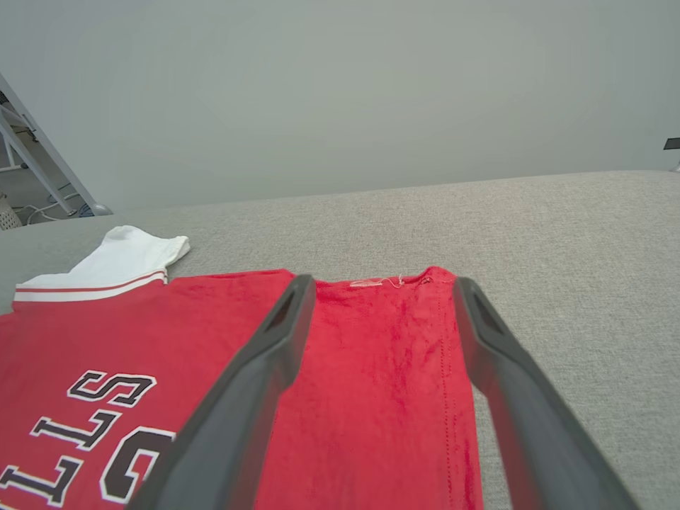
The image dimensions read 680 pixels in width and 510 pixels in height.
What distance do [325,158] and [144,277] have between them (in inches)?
15.35

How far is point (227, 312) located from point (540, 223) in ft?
0.950

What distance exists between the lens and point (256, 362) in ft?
0.253

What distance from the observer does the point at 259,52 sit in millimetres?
537

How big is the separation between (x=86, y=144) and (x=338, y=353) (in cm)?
75.6

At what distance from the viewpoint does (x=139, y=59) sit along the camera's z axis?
581 mm

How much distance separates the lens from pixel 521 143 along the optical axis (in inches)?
21.82

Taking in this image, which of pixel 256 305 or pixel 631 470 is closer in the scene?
pixel 631 470

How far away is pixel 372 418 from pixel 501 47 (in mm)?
515

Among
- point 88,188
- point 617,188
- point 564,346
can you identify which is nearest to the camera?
point 564,346

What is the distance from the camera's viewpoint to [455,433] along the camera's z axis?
7.48 inches

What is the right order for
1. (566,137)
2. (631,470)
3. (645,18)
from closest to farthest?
(631,470)
(645,18)
(566,137)

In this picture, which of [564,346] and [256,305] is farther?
[256,305]

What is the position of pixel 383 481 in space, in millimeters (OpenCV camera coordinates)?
(23, 119, 181)

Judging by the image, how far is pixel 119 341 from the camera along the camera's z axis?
0.965ft

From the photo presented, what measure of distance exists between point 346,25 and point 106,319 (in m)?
0.470

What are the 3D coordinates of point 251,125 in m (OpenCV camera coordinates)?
(-0.155, -0.228, 0.623)

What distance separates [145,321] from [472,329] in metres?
0.296

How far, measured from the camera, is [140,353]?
0.280m

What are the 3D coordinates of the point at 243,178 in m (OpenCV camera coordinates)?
(-0.189, -0.151, 0.704)

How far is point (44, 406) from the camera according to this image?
265 millimetres

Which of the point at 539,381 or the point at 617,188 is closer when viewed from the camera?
the point at 539,381

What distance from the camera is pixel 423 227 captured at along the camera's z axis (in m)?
0.338
